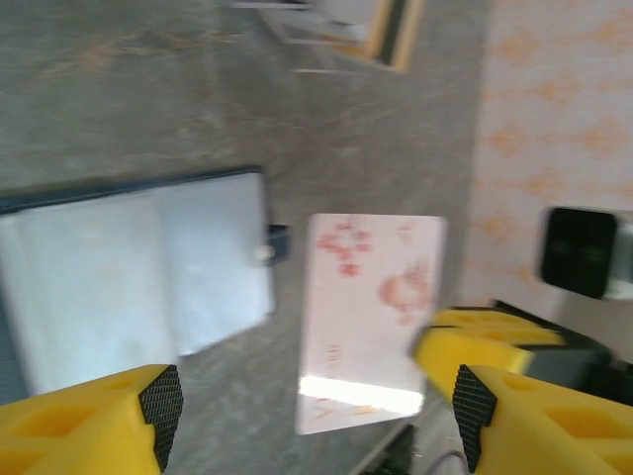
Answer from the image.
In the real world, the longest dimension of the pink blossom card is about eight centimetres.
